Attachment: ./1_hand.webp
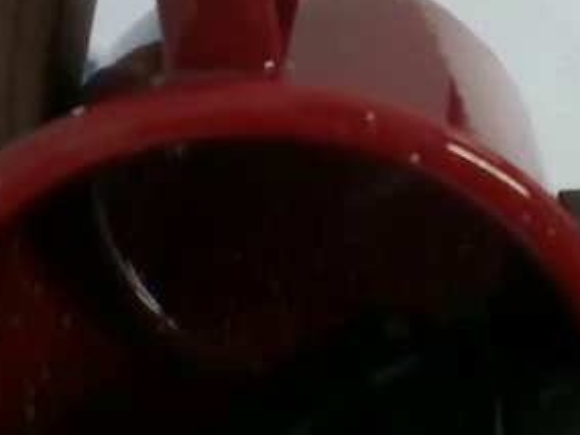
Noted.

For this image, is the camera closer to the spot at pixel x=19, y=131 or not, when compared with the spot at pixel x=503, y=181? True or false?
false
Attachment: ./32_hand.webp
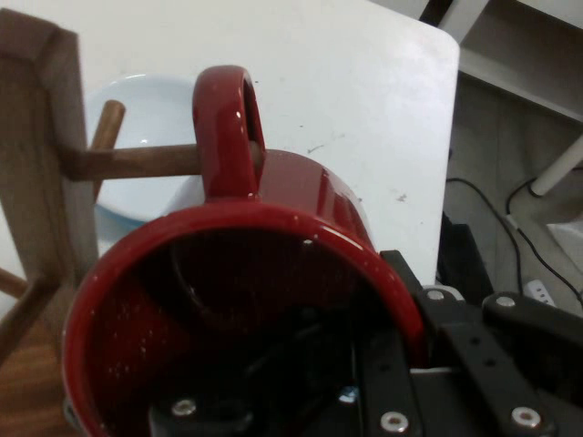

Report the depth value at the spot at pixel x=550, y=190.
approx. 1411 millimetres
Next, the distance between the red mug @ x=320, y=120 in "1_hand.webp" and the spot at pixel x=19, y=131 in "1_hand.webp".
approx. 90 millimetres
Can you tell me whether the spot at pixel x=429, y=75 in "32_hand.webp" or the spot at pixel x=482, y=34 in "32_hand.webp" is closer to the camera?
the spot at pixel x=429, y=75 in "32_hand.webp"
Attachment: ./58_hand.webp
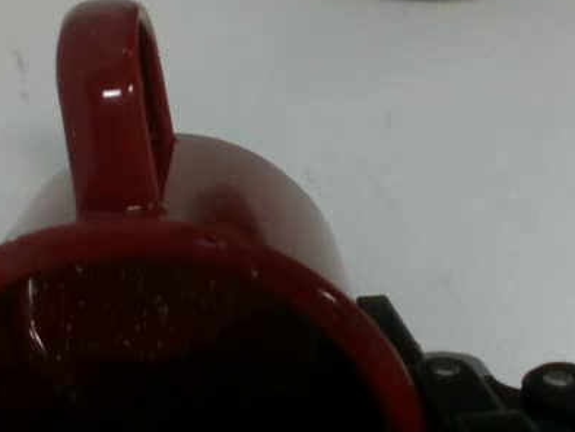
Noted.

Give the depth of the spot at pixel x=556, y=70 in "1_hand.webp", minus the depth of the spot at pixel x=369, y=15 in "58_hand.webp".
216 millimetres
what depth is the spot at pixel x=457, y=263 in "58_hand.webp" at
approx. 286 millimetres
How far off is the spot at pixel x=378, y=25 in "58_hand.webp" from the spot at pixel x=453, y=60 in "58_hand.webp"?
approx. 27 millimetres
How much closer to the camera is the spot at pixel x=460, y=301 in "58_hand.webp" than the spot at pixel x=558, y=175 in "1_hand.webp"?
208 millimetres
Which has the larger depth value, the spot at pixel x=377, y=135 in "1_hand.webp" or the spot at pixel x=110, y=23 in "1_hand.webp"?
the spot at pixel x=110, y=23 in "1_hand.webp"
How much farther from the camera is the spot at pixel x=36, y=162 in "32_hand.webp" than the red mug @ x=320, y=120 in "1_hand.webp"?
42 millimetres
